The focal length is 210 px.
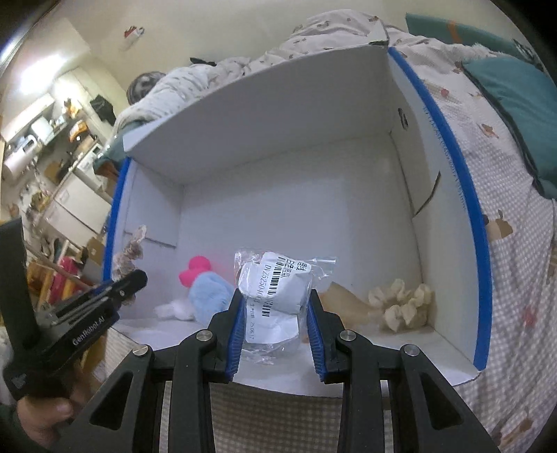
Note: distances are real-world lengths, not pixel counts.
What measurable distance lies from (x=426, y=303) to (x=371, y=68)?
207 mm

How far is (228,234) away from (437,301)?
24.2 centimetres

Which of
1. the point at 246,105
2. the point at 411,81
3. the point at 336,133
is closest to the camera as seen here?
the point at 411,81

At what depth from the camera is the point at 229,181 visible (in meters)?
0.29

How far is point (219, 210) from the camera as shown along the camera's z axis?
0.29 meters

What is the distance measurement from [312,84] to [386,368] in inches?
8.49

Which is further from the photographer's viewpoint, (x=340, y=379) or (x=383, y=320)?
(x=383, y=320)

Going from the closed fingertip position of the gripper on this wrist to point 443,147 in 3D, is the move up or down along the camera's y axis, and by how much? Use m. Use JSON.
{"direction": "up", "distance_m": 0.088}

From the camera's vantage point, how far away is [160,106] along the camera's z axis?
0.57m

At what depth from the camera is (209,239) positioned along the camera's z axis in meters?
0.28

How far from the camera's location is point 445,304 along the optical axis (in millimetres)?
110

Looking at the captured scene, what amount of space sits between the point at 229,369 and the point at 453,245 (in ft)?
0.44

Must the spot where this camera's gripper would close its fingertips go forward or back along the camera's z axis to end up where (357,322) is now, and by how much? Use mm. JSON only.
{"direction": "forward", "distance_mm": 41}

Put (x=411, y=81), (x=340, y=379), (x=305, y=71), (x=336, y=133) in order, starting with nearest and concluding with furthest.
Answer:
(x=340, y=379) → (x=411, y=81) → (x=305, y=71) → (x=336, y=133)

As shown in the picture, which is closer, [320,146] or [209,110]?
[209,110]

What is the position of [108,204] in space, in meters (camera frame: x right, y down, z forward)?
(-2.205, -0.492, 2.136)

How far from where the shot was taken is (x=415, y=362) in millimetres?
57

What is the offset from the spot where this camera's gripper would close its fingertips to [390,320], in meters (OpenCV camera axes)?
(0.096, 0.031, 0.026)

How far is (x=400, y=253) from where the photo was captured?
0.597 ft

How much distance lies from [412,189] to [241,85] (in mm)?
191

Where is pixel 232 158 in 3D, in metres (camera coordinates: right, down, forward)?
(-0.060, -0.113, 0.270)

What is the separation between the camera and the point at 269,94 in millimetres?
172

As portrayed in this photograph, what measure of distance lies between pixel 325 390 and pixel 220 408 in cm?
17.0

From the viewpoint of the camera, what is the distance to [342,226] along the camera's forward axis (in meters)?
0.21

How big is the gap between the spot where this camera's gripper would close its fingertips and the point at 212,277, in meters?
0.07

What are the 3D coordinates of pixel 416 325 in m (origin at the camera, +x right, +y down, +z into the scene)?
(0.117, 0.070, 0.141)
